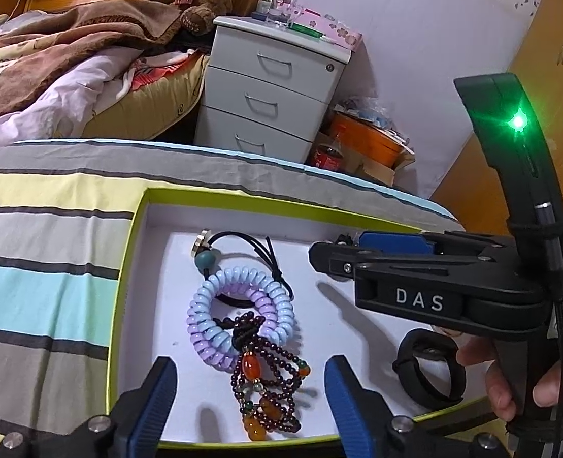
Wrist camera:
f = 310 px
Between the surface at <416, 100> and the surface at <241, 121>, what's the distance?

77.6 cm

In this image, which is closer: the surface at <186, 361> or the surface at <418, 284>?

the surface at <418, 284>

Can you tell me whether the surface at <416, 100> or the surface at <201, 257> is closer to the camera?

the surface at <201, 257>

